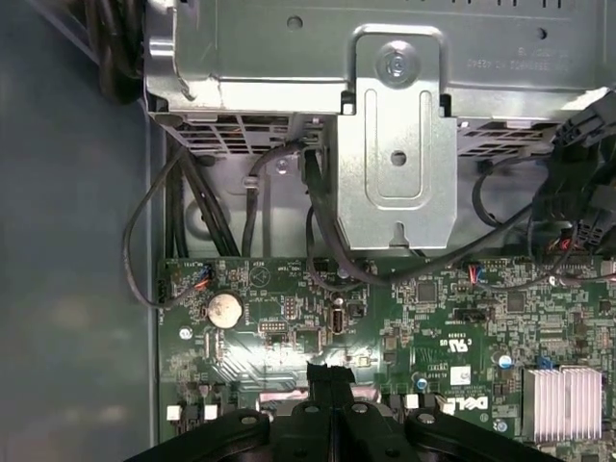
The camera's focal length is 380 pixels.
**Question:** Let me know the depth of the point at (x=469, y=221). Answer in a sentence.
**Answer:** From the lens, the point at (x=469, y=221) is about 10.0 in away.

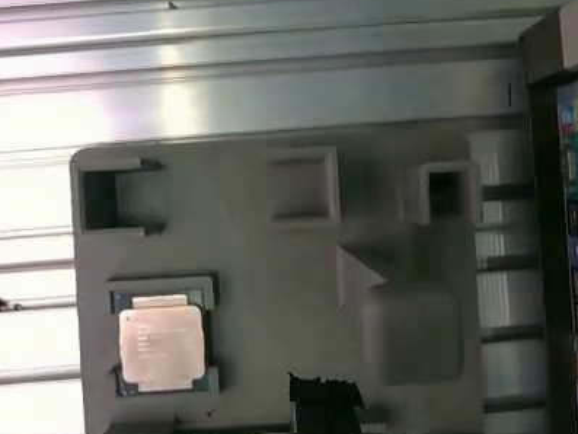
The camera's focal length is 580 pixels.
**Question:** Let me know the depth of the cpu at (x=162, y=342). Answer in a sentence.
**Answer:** From the lens, the cpu at (x=162, y=342) is about 11.8 in away.

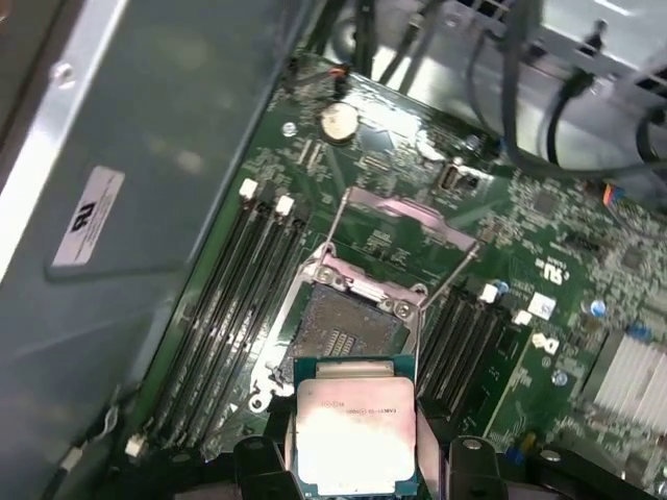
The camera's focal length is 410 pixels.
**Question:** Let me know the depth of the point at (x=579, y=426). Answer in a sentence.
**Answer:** From the lens, the point at (x=579, y=426) is about 9.2 in away.

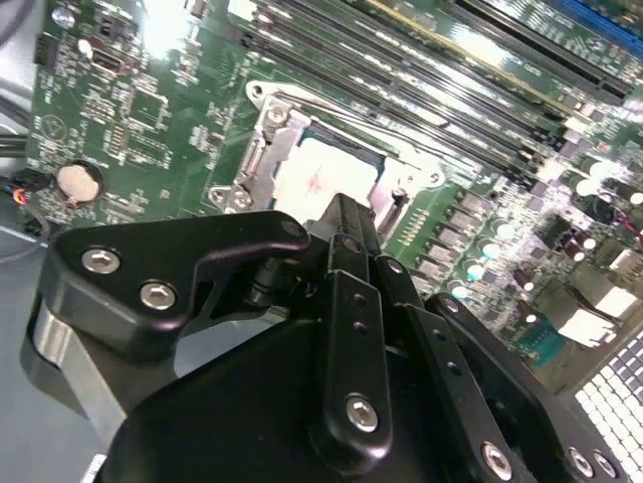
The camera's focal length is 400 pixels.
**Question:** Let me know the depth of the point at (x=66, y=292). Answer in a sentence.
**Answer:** From the lens, the point at (x=66, y=292) is about 2.6 in away.

